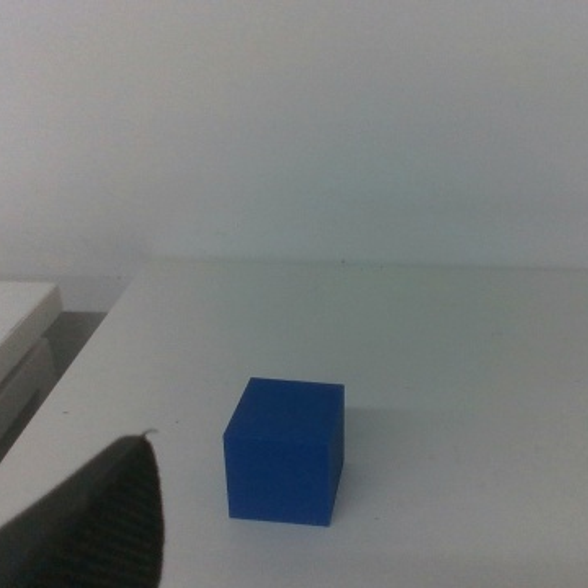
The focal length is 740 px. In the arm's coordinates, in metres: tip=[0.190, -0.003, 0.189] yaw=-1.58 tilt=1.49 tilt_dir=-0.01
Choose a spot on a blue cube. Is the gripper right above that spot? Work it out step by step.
Blue cube: pixel (283, 453)
Spot straight below the gripper: below the picture
Gap right in the picture ≈ -0.035 m
Gap up in the picture ≈ 0.181 m
Picture right, in the arm's axes = (cos(yaw), sin(yaw)) = (cos(-1.58), sin(-1.58)) = (-0.009, -1.000)
Picture up, in the arm's axes = (-sin(yaw), cos(yaw)) = (1.000, -0.009)
Move = gap right * picture right + gap up * picture up = -0.035 * (-0.009, -1.000) + 0.181 * (1.000, -0.009) = (0.181, 0.033) m
Goal = tip + move = (0.190, -0.003) + (0.181, 0.033) = (0.371, 0.030) m
Length of the move = sqrt(0.181^2 + 0.033^2) = 0.184 m
Lined up (within 0.02 m)? 0.184 >= 0.02, so no
